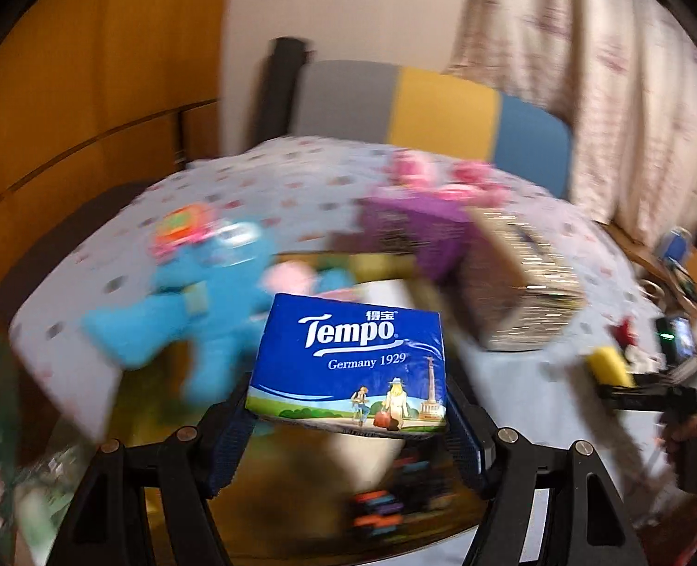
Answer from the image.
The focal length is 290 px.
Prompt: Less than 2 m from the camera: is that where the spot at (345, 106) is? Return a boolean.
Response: True

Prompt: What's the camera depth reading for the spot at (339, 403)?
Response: 0.088 m.

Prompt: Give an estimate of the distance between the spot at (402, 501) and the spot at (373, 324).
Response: 0.158 m.

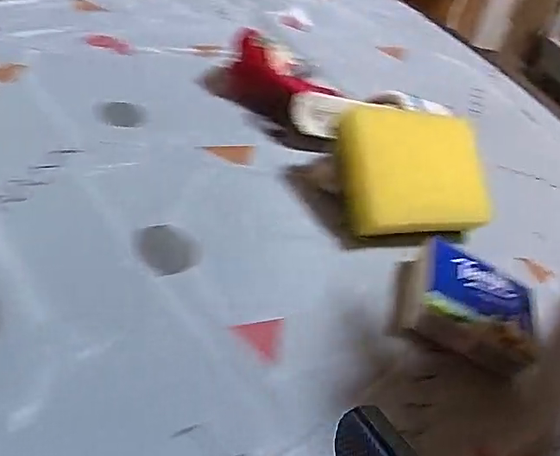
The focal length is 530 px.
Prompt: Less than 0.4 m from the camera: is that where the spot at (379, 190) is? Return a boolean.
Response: True

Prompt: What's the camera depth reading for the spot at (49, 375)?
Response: 0.180 m.

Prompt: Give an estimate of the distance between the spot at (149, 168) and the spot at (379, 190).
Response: 0.125 m.

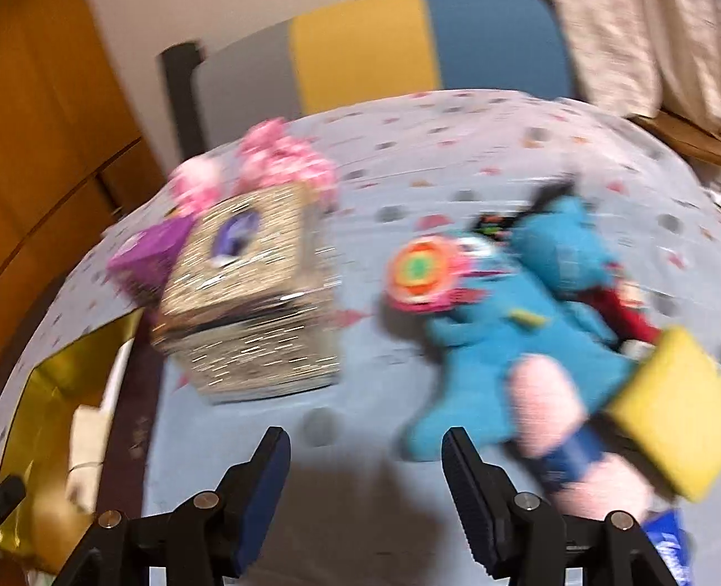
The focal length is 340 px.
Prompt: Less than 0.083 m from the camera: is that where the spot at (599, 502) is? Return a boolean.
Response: False

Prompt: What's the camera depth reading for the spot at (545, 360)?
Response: 0.172 m.

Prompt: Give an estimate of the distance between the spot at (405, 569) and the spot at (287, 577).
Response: 0.074 m.

